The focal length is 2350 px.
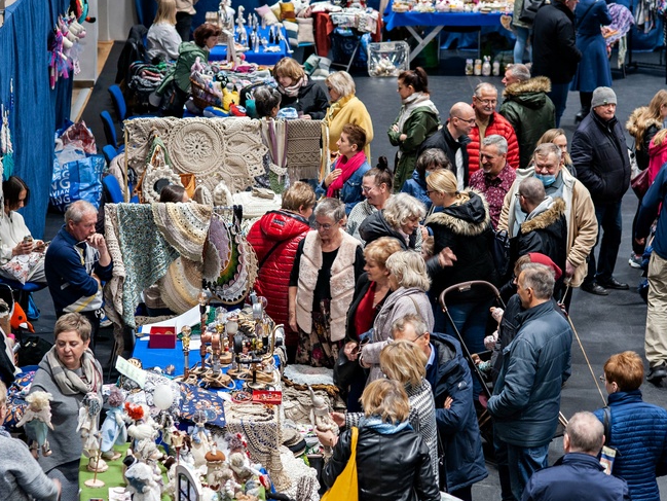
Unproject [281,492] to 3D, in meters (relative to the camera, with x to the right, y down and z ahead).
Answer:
(-0.25, 1.15, 11.19)

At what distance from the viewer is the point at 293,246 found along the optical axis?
13230 millimetres

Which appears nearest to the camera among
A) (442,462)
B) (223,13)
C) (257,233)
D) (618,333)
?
(442,462)

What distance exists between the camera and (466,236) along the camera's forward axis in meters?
13.1

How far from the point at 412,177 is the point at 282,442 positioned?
4.79m

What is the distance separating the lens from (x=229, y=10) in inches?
1002

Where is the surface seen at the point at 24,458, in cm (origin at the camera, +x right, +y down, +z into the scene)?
(-126, 85, 959)

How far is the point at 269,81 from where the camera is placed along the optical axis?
20.5 m

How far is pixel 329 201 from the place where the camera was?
12.6 meters

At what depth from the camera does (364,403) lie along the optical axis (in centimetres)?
947

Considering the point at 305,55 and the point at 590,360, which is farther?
the point at 305,55

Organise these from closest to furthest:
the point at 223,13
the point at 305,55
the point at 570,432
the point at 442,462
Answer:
the point at 570,432, the point at 442,462, the point at 223,13, the point at 305,55

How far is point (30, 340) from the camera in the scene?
1335cm

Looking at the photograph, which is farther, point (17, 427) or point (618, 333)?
point (618, 333)

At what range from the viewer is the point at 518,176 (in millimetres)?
14786

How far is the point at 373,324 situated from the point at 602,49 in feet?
42.5

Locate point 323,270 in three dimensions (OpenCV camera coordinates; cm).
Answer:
(-6, 11, 1288)

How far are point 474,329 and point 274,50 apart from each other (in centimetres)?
1238

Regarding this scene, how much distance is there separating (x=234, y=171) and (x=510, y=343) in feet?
20.5

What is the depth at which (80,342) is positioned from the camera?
1043 cm

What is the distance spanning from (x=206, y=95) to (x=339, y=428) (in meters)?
8.00

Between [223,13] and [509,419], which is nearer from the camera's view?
[509,419]

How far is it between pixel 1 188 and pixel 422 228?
2.81 m
